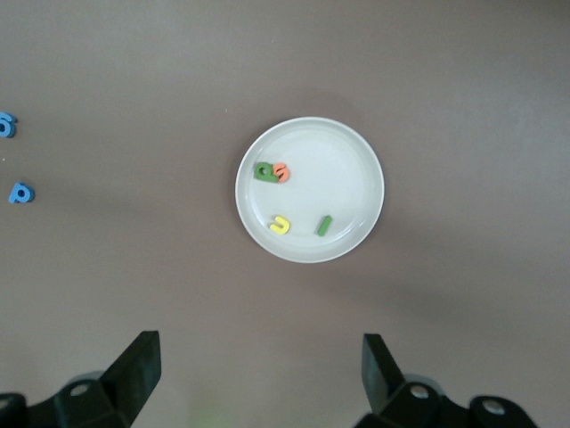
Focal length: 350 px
The distance of the spot at pixel (101, 183) from the plate seen at (310, 189) is about 296 mm.
The distance between the lens and the plate seen at (310, 189) is 478 mm.
The camera sees the spot at pixel (463, 141) at a depth of 459 mm.
The straight-line distance between the spot at pixel (463, 141) and the spot at pixel (438, 266) is 180 mm.
The real-world distance between the spot at pixel (13, 365) and the spot at pixel (233, 288) is approximately 401 mm.
